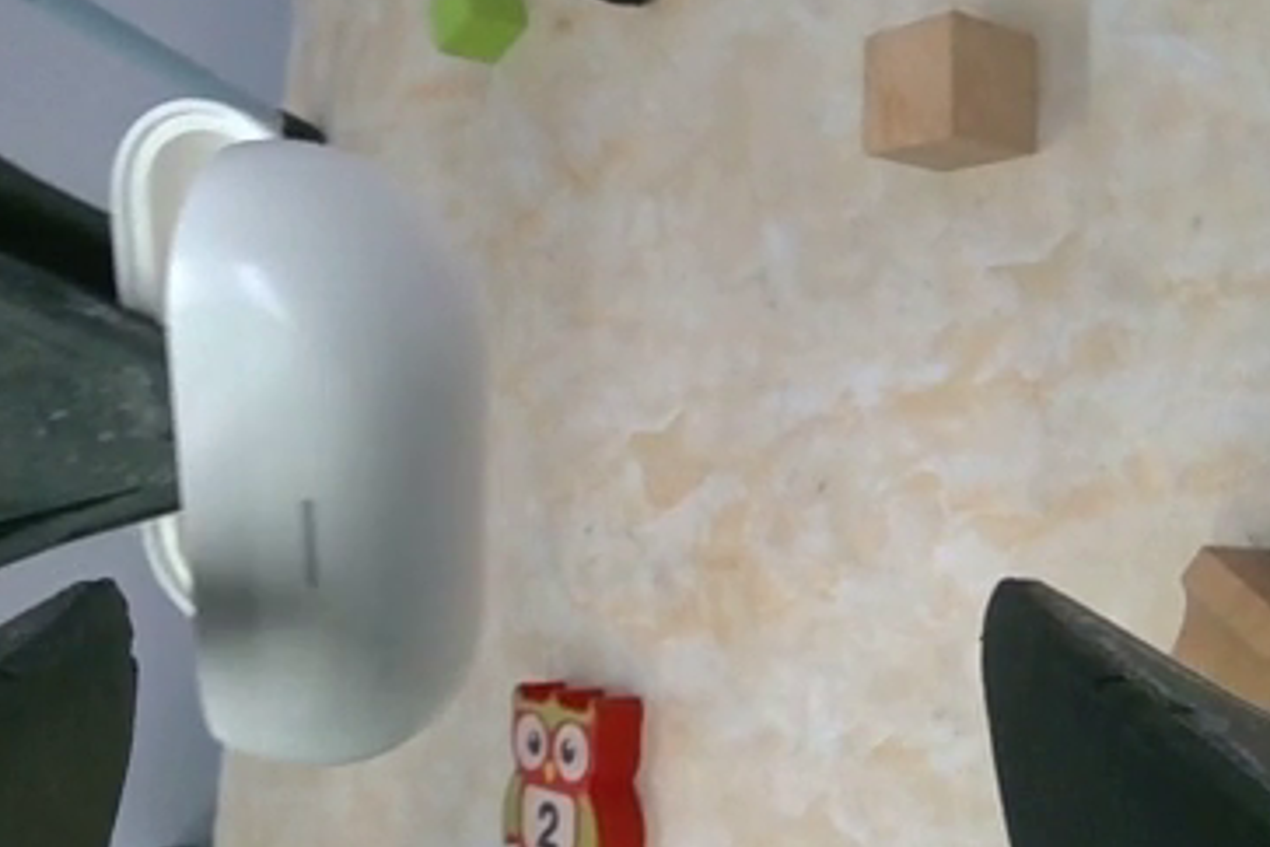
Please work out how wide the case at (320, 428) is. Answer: About 3.0cm.
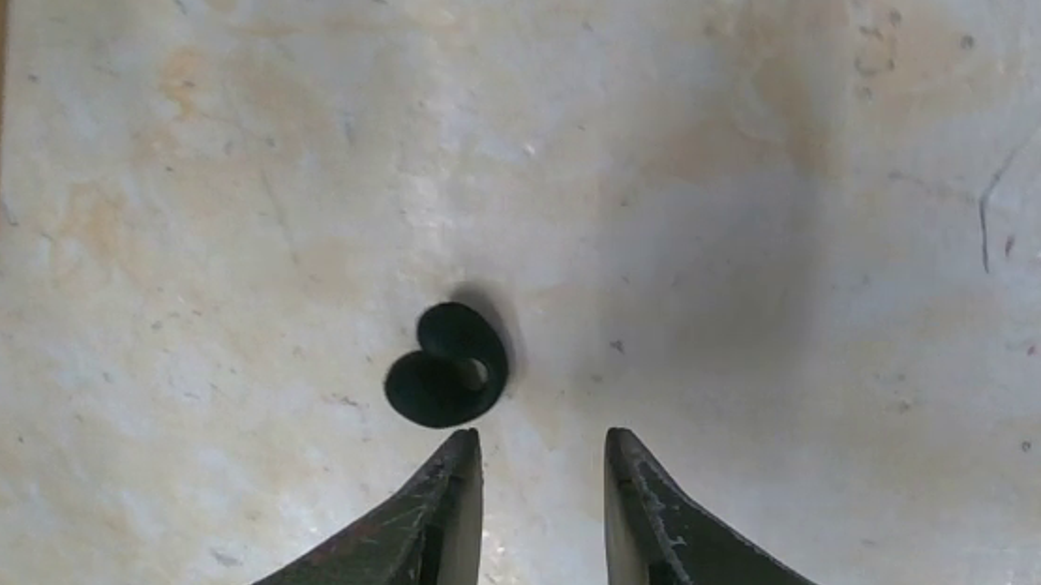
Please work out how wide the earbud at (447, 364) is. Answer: About 2.0cm.
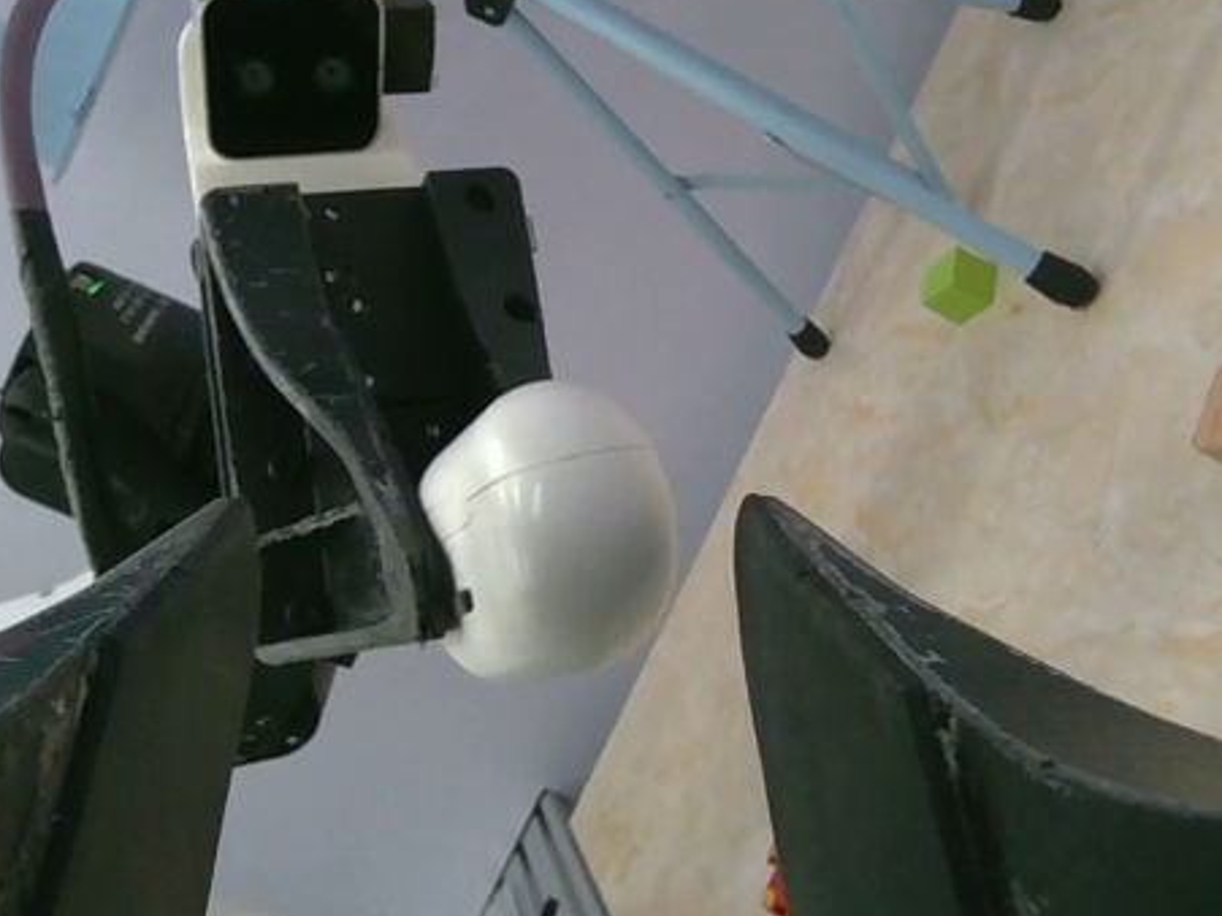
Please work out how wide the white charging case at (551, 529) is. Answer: About 3.3cm.
